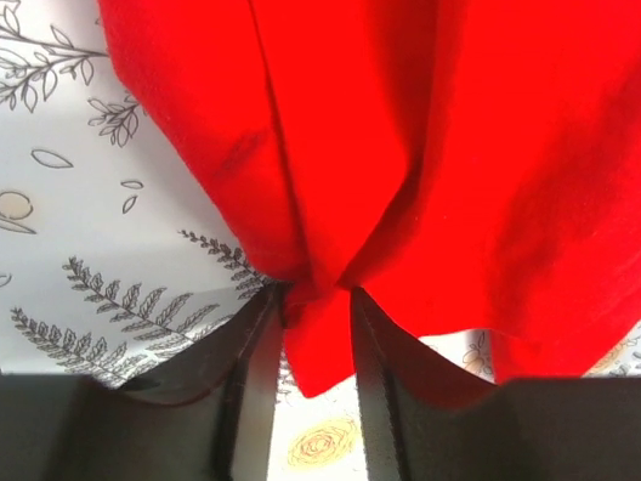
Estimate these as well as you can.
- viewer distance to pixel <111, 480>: 4cm
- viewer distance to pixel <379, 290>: 15cm
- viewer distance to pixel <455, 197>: 13cm
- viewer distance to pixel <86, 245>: 12cm
